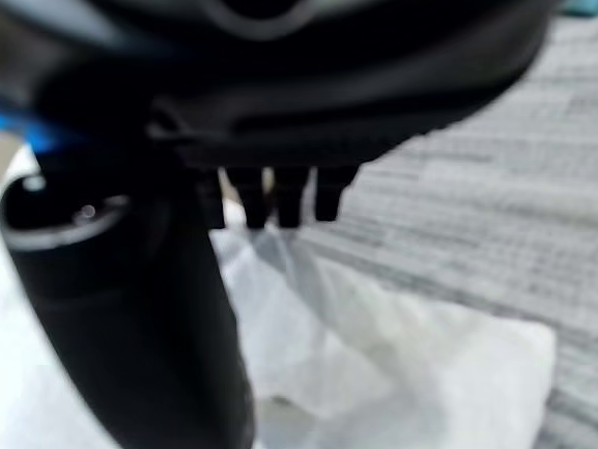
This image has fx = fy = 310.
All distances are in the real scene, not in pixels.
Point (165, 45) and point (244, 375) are 3.1 inches apart.
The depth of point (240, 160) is 2.7 inches.
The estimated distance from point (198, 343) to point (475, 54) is 2.9 inches.
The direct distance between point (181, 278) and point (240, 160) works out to 1.1 inches.
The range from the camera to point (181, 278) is 2.4 inches.
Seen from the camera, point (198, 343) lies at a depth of 2.6 inches.
